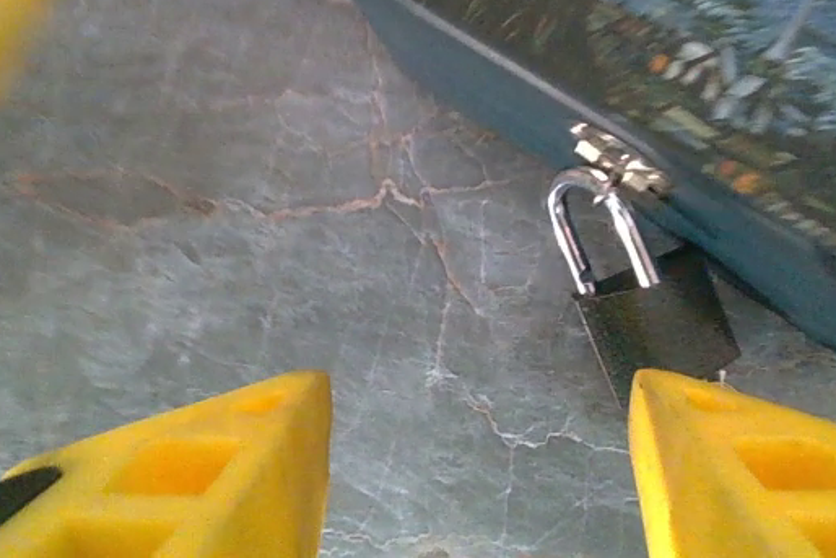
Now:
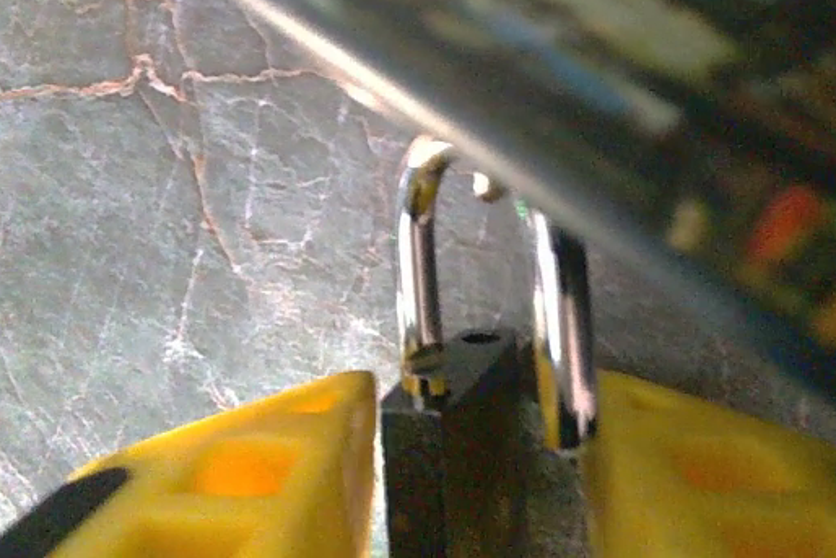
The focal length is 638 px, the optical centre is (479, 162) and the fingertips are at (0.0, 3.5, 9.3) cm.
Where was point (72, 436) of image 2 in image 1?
[350, 460]
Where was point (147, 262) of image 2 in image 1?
[404, 318]
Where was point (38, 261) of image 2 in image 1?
[306, 332]
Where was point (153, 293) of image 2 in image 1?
[411, 339]
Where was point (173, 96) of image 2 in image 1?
[414, 205]
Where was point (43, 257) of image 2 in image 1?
[310, 329]
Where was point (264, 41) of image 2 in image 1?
[480, 164]
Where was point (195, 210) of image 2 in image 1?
[441, 277]
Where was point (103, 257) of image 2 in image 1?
[365, 321]
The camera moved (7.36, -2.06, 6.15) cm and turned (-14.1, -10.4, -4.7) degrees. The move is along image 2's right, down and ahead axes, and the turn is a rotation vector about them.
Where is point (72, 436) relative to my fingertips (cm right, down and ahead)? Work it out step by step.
Same point in image 1: (350, 460)
Lens distortion: small
Without the rotation = (350, 460) rotated by (14.1, 10.4, 4.7) degrees = (458, 275)
Disparity in x = 458 - 72 = 386 px
Pixels from centre = 458 - 479 = -21 px
Depth = (focal length * move right - pixels from centre * move ahead) / disparity = (638 * 7.36 - (-21) * 6.15) / 386 = (4695.68 - (-129.15)) / 386 = 4824.83 / 386 = 12.5 cm
Right of the camera ~ -8.1 cm
Down from the camera ~ 5.5 cm
From the fingertips = (right, down, depth) - fingertips = (-8.1, 5.5, 12.5) - (0.0, 3.5, 9.3) = (-8.1, 2.0, 3.2) cm
Between the fingers? no
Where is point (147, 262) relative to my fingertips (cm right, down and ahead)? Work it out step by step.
Same point in image 1: (404, 318)
Lens distortion: small
Without the rotation = (404, 318) rotated by (14.1, 10.4, 4.7) degrees = (515, 156)
Disparity in x = 515 - 147 = 368 px
Pixels from centre = 515 - 479 = 36 px
Depth = (focal length * move right - pixels from centre * move ahead) / disparity = (638 * 7.36 - 36 * 6.15) / 368 = (4695.68 - 221.4) / 368 = 4474.28 / 368 = 12.2 cm
Right of the camera = (x - centre x) * depth / focal length = (147 - 479) * 12.2 / 638 = -6.3 cm
Down from the camera = (y - centre y) * depth / focal length = (262 - 162) * 12.2 / 638 = 1.9 cm
From the fingertips = (right, down, depth) - fingertips = (-6.3, 1.9, 12.2) - (0.0, 3.5, 9.3) = (-6.3, -1.6, 2.9) cm
Between the fingers? no
